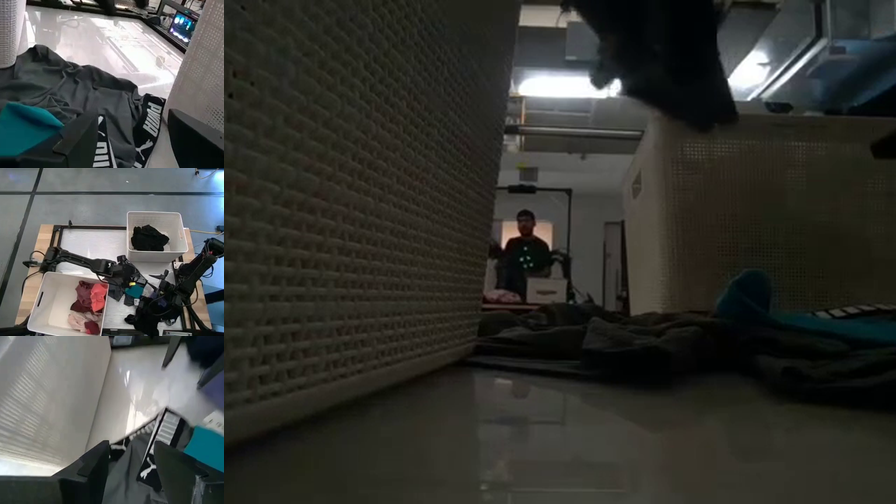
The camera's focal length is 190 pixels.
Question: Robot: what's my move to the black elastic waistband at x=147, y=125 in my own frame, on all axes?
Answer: 1.4 inches to the right, 4.0 inches down, 5.8 inches forward

